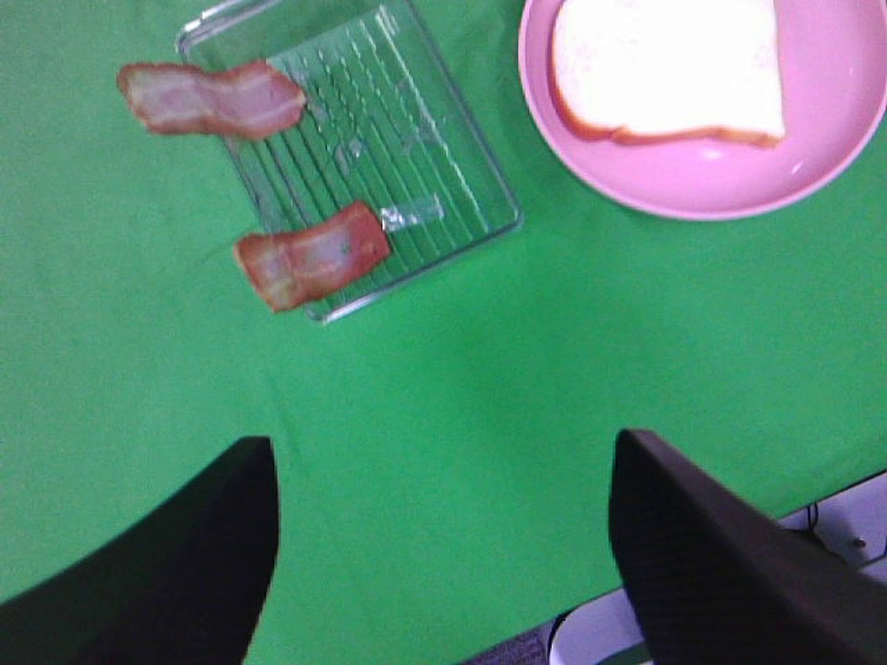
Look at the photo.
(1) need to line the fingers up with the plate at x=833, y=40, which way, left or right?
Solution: Right
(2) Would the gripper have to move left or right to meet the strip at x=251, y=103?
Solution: Left
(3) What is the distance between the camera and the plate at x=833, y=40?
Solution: 41.2 cm
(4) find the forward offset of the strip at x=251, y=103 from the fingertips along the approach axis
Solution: 34.9 cm
